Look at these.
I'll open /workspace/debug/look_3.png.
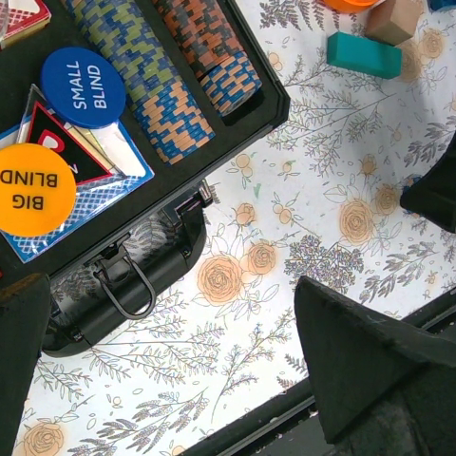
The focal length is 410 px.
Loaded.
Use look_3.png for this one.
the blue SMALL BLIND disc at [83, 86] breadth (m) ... 0.048
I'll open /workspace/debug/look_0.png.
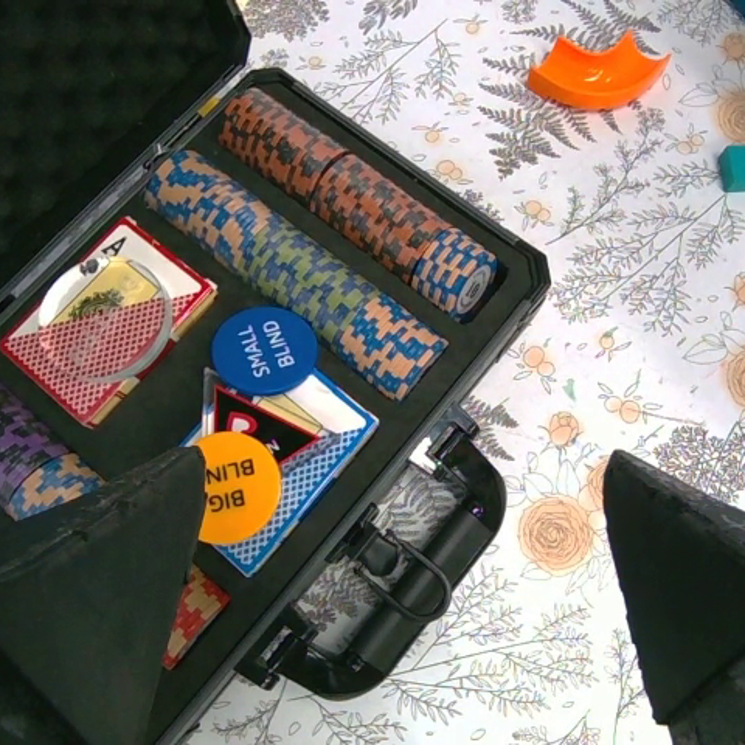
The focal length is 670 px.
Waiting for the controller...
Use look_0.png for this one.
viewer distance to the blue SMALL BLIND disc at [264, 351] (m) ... 0.310
